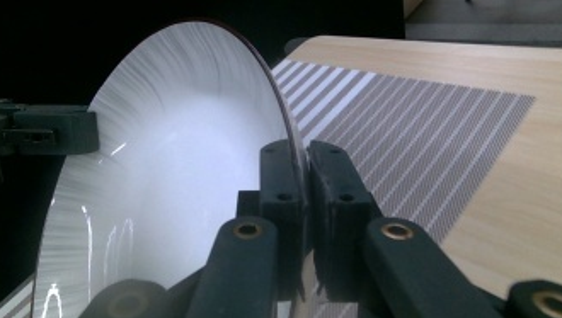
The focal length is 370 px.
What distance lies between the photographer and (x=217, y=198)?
0.166 m

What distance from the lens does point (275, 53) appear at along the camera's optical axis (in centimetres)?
156.5

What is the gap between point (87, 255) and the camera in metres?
0.180

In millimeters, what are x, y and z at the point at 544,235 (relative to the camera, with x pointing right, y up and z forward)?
(156, -45, 226)

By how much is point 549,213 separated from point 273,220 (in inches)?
9.06

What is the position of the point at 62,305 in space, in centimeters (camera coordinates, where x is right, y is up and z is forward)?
(-10.3, -6.9, 17.1)

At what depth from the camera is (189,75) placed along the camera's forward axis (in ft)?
0.579

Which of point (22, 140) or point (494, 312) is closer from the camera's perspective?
point (494, 312)

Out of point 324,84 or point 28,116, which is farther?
point 324,84

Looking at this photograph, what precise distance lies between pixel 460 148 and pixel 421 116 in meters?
0.053

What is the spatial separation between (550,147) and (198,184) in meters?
0.248

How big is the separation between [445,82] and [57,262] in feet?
1.125

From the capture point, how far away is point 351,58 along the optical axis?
1.476ft

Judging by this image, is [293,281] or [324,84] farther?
[324,84]

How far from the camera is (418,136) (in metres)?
0.318

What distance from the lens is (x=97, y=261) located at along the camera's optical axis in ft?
0.591

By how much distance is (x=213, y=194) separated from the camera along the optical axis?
0.550 feet

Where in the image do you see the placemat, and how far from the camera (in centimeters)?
[407,141], 31.8 centimeters
